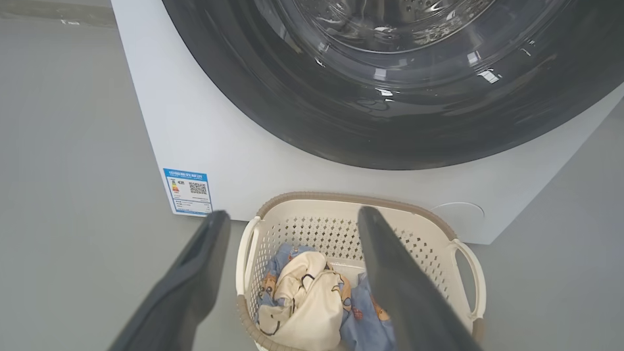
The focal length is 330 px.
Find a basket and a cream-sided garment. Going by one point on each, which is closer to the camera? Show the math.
Basket: at (304, 217), depth ≈ 50.8 cm
Cream-sided garment: at (301, 324), depth ≈ 39.3 cm
Compare the depths: 39.3 < 50.8
Answer: cream-sided garment
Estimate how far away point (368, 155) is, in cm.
40.5
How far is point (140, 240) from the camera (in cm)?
54.7
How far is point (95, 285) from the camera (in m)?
0.485
